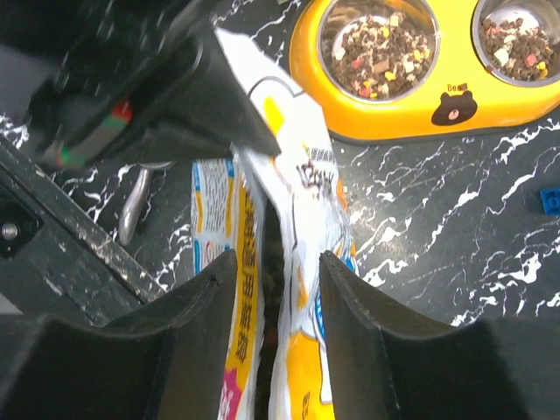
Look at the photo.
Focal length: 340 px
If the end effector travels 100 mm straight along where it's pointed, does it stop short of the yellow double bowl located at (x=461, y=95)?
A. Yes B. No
A
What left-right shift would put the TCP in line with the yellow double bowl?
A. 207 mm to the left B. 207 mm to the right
B
